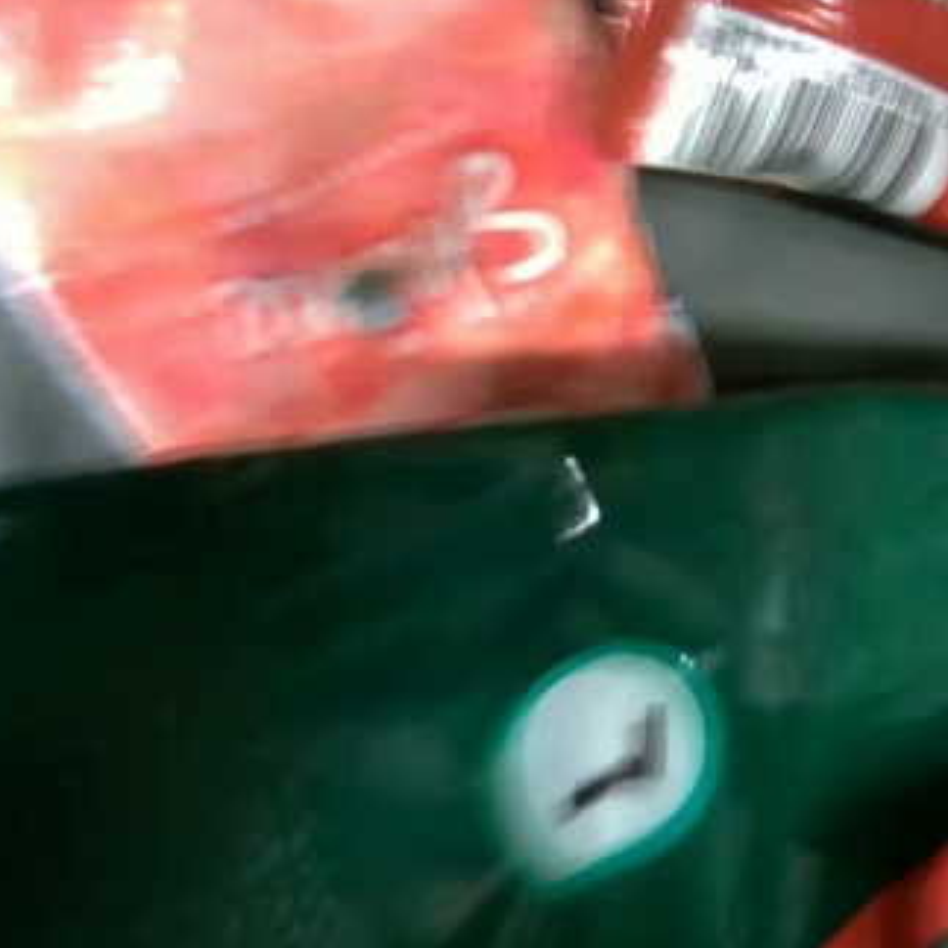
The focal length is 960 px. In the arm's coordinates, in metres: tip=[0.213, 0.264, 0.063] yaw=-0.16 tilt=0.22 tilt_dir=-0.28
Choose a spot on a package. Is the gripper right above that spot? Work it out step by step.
Package: pixel (283, 186)
Where the gripper would land: (455, 564)
Error right in the image ≈ -0.017 m
Error up in the image ≈ 0.058 m
Image right, in the arm's axes = (cos(yaw), sin(yaw)) = (cos(-0.16), sin(-0.16)) = (0.987, -0.159)
Image up, in the arm's axes = (-sin(yaw), cos(yaw)) = (0.159, 0.987)
Move = error right × image right + error up × image up = -0.017 × (0.987, -0.159) + 0.058 × (0.159, 0.987) = (-0.008, 0.060) m
Target = tip + move = (0.213, 0.264) + (-0.008, 0.060) = (0.205, 0.324) m
Distance to move = √((-0.008)² + 0.060²) = 0.061 m
Lined up (within 0.02 m)? 0.061 ≥ 0.02, so no
